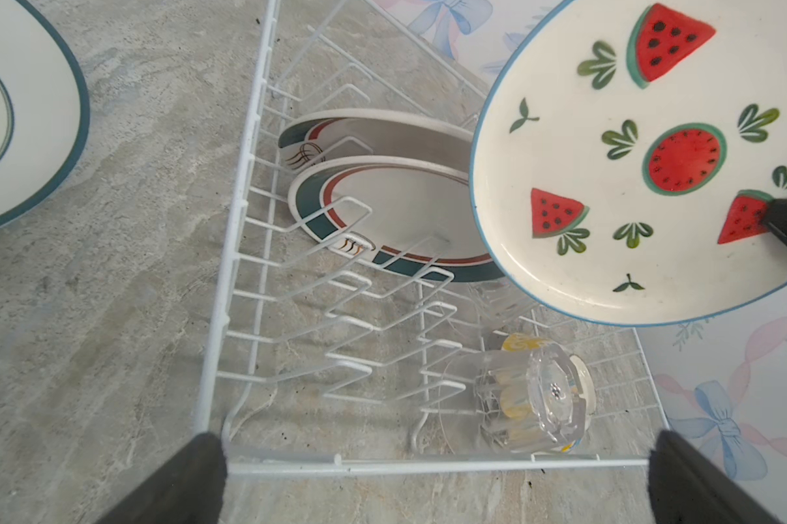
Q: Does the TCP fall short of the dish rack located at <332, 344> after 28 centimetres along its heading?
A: no
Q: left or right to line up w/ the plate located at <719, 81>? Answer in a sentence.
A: Relative to the end effector, the plate located at <719, 81> falls on the right.
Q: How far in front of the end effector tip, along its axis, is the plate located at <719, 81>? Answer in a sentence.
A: Only counting the approach direction, the plate located at <719, 81> is forward of the fingertip plane by 15.2 centimetres.
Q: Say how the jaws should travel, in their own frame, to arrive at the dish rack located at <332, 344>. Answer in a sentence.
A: You'd move 7.8 centimetres to the left, 15.3 centimetres down and 19.5 centimetres forward.
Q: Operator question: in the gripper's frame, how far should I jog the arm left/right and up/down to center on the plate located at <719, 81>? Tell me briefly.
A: Go 14.0 centimetres to the right and 4.3 centimetres up.
